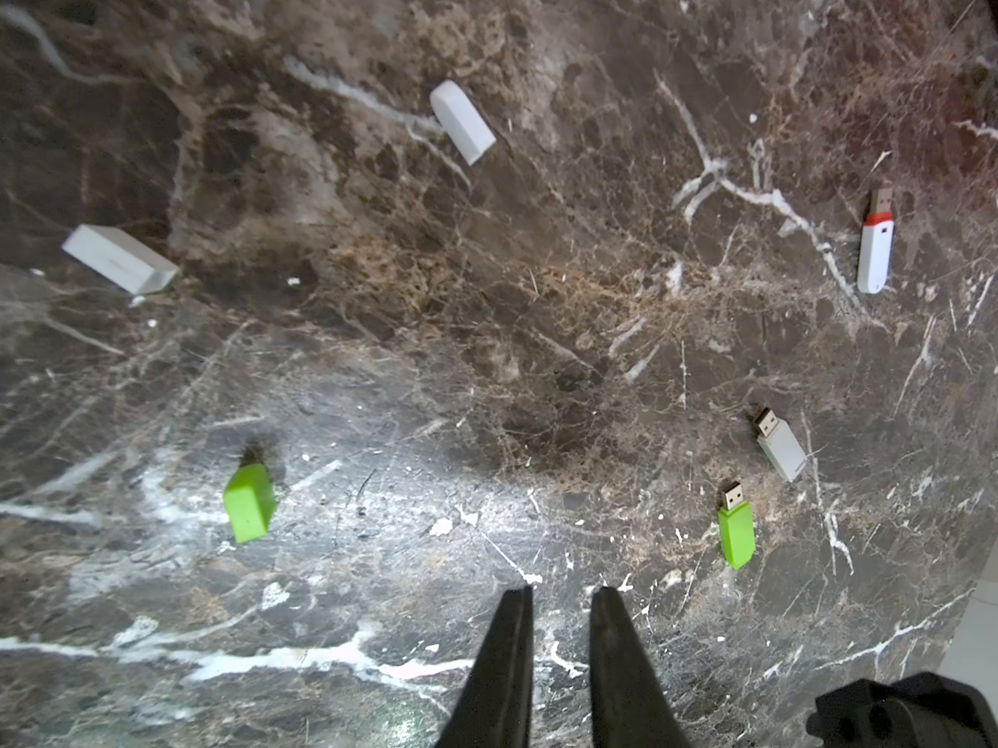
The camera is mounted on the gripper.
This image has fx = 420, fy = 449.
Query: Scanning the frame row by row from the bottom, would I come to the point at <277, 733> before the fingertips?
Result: yes
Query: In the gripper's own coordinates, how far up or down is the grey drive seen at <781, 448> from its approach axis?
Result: 62 mm down
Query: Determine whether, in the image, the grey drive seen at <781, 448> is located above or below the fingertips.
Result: above
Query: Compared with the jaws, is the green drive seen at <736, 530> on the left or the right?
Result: right
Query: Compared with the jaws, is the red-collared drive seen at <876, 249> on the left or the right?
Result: right
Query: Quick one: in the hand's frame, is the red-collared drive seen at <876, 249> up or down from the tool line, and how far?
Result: 39 mm up
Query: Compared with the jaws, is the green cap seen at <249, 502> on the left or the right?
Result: left
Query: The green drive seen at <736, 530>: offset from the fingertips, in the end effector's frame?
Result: 106 mm right / 103 mm down / 121 mm forward
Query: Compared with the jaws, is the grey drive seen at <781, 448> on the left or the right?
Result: right
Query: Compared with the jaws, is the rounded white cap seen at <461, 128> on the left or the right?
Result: left
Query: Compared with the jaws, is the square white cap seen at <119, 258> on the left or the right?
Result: left
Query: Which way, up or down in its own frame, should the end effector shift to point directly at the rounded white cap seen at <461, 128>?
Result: up
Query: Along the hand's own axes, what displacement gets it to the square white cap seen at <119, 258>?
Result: 110 mm left / 65 mm up / 44 mm forward
